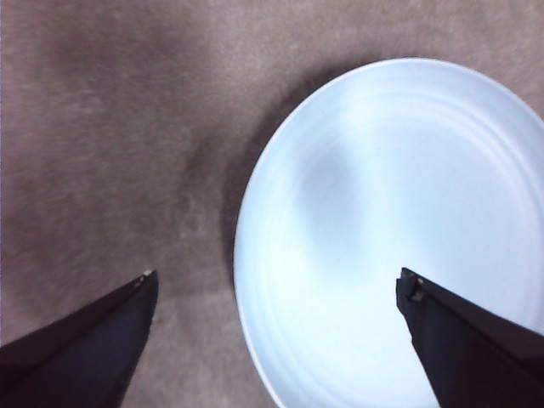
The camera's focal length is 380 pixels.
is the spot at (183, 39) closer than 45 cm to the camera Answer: Yes.
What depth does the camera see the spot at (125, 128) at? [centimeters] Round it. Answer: 19 cm.
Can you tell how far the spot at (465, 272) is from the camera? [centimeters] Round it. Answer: 23 cm.
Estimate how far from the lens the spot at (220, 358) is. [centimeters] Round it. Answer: 19 cm.
